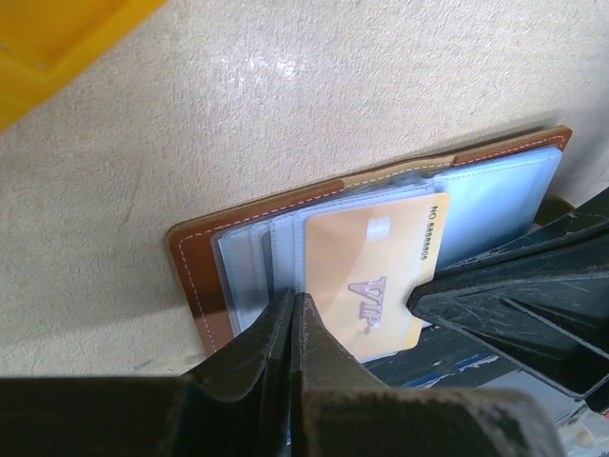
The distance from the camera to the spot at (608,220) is 15.2 cm.
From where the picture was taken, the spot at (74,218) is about 10.5 cm away.
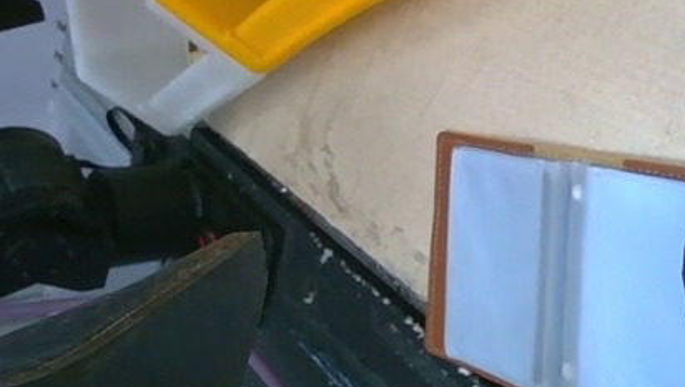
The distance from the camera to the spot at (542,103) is 28.1 cm.
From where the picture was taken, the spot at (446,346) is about 32.9 cm away.
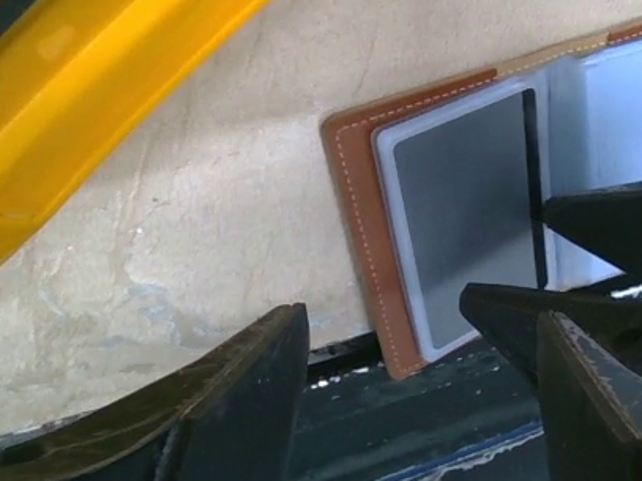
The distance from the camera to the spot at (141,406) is 9.6 cm.
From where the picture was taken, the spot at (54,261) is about 19.7 cm away.
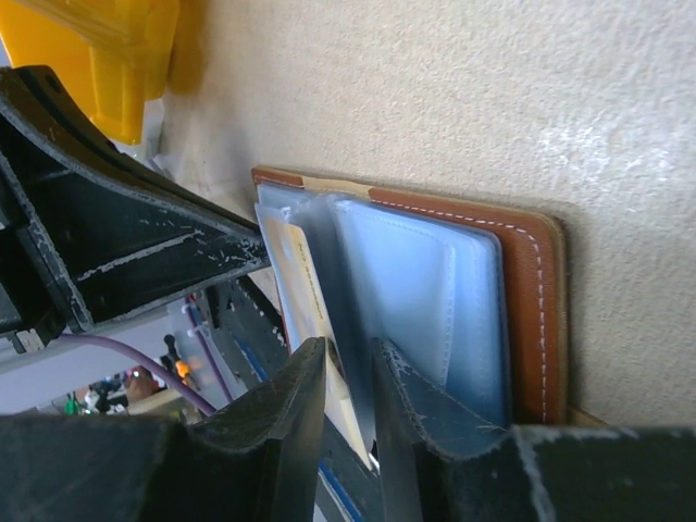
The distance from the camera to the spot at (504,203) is 9.5 cm.
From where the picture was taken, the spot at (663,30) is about 6.2 cm away.
